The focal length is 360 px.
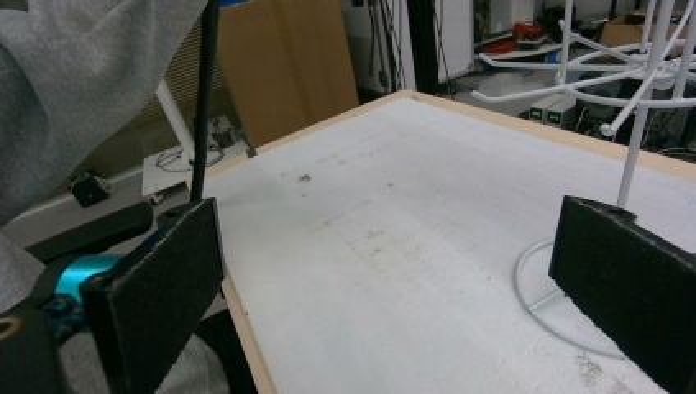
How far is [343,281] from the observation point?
391 mm

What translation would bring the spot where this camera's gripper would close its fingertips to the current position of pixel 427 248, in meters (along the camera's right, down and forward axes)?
(0.082, 0.053, 0.295)

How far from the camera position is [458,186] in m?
0.50

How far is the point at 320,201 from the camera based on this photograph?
543 mm

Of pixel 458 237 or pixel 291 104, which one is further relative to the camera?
pixel 291 104

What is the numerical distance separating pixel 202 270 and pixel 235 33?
7.044 ft

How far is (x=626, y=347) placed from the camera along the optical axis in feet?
0.24

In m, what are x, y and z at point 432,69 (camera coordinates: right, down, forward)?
(0.386, -0.575, 1.616)

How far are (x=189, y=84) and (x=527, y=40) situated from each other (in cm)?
273.6

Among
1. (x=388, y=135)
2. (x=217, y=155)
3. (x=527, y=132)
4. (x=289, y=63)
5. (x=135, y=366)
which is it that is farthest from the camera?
(x=217, y=155)

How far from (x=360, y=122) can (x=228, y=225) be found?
0.38 m

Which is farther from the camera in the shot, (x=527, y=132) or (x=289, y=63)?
(x=289, y=63)

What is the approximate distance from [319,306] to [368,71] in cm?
254.8

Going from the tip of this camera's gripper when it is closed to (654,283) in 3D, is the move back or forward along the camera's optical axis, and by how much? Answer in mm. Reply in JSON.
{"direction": "back", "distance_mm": 47}

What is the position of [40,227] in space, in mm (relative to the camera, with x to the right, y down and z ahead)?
(-2038, 205, 2347)

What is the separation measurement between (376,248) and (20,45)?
377 mm

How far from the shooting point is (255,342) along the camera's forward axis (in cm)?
35.3

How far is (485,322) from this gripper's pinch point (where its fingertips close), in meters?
0.25

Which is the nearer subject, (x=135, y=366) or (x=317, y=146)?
(x=135, y=366)

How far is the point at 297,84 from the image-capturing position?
7.305 feet

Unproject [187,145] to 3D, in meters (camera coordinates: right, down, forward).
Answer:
(-0.986, -0.317, 2.199)

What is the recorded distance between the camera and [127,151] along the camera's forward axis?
101.17 inches

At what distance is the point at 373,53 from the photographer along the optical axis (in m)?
2.54

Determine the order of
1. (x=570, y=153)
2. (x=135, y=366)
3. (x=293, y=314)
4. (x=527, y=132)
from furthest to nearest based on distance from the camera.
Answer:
(x=527, y=132), (x=570, y=153), (x=293, y=314), (x=135, y=366)

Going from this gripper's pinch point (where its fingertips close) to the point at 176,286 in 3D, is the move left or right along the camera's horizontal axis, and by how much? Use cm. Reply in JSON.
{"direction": "left", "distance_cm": 4.0}

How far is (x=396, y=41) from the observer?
5.526ft

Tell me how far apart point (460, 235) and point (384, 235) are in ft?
0.29
